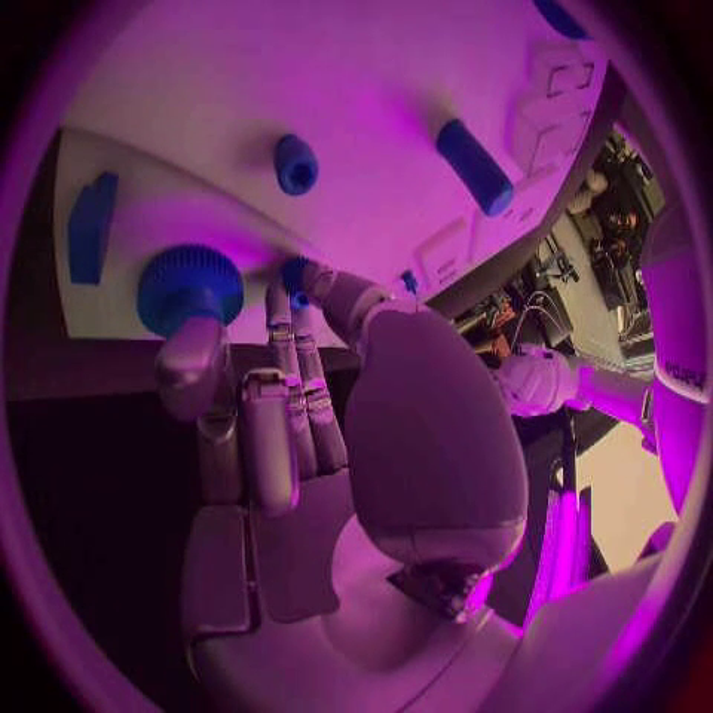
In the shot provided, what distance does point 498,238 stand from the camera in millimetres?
206

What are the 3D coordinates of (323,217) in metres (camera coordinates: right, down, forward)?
(-0.014, -0.057, 0.093)

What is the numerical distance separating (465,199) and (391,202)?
70 mm

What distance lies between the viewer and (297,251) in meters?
0.11

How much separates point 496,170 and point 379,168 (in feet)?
0.17

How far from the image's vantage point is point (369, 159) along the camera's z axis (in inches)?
2.80

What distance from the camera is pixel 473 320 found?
141.8 cm

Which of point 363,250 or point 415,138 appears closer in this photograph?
point 415,138

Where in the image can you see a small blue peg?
(296, 165)

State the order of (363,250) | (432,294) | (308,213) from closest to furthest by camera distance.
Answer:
(308,213), (363,250), (432,294)

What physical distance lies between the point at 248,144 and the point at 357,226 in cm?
7.4

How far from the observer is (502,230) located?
0.19 m

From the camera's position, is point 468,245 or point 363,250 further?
point 468,245

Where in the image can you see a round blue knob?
(190,287)

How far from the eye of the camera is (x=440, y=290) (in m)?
0.31

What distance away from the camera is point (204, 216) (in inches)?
2.46

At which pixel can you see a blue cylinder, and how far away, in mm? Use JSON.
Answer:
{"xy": [476, 167], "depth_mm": 59}

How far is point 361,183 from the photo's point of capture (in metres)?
0.08

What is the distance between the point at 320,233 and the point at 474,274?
324 millimetres

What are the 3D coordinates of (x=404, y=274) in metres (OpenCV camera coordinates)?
(0.056, -0.068, 0.199)
